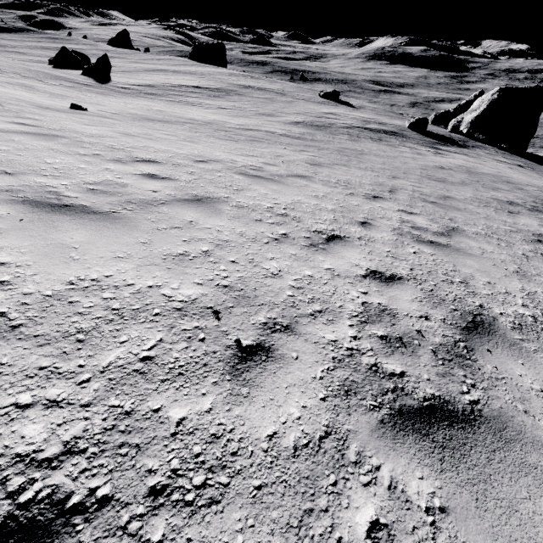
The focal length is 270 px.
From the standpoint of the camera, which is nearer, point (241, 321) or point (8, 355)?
point (8, 355)

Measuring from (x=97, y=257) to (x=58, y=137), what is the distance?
5020 millimetres

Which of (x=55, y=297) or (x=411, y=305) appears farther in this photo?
(x=411, y=305)

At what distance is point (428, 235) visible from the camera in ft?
18.6

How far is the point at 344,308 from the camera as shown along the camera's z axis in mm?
2812

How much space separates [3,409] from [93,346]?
1.55ft

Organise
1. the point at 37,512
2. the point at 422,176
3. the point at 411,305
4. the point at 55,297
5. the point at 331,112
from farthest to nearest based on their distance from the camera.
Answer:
the point at 331,112
the point at 422,176
the point at 411,305
the point at 55,297
the point at 37,512

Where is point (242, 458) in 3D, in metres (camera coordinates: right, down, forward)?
(-0.15, 0.95, 1.38)

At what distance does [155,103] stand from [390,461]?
23.4 metres

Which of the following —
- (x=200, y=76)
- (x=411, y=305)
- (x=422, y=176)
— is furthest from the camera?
(x=200, y=76)

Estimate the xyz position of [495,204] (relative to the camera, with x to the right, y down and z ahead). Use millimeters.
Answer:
(8337, -2484, 10125)

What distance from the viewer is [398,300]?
3.19 metres

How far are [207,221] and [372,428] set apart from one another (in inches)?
121

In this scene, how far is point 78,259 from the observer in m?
2.38

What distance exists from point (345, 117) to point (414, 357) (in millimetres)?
29907

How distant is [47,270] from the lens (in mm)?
2160

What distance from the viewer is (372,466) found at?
4.97ft

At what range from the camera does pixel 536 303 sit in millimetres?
4055

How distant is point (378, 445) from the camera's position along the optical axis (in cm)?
163

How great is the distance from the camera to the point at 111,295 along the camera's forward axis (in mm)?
2104

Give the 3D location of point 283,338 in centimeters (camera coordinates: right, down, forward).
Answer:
(10, 54, 220)

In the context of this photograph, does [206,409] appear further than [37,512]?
Yes

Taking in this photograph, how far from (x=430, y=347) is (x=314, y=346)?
1215 mm
